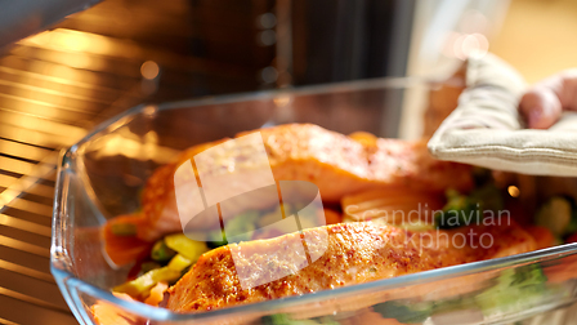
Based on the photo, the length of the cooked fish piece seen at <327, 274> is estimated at 0.18 m.
